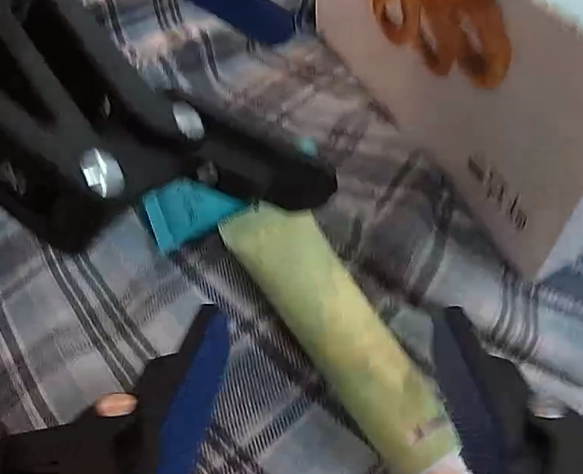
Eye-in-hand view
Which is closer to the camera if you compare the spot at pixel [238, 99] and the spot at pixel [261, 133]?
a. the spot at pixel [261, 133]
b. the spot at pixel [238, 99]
a
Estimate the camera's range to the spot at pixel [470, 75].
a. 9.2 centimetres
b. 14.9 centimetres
b
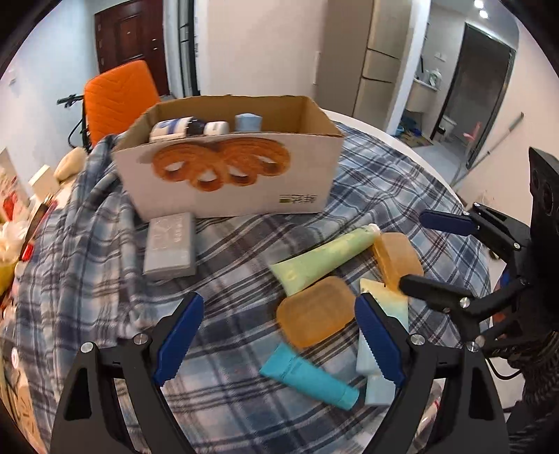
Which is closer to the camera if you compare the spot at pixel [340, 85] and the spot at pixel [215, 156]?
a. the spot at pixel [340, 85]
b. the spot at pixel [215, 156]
b
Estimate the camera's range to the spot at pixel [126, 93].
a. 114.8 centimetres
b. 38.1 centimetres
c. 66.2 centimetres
c
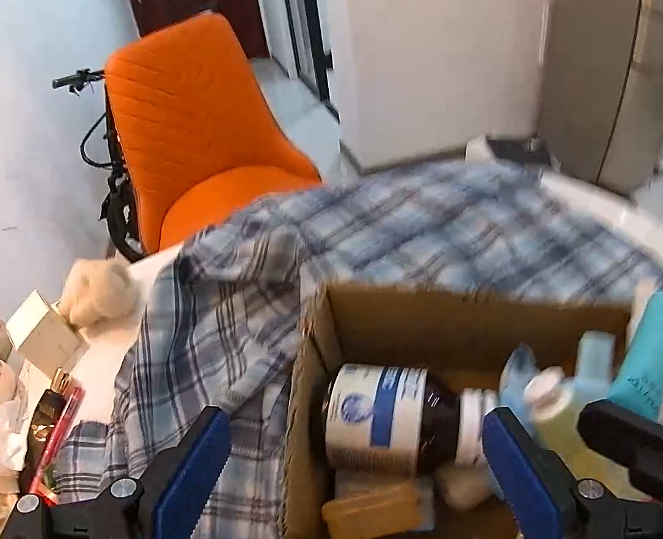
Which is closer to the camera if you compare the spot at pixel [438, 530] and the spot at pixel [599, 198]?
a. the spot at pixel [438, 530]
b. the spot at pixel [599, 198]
a
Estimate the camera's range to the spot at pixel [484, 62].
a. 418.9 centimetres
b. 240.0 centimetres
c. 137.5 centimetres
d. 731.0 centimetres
c
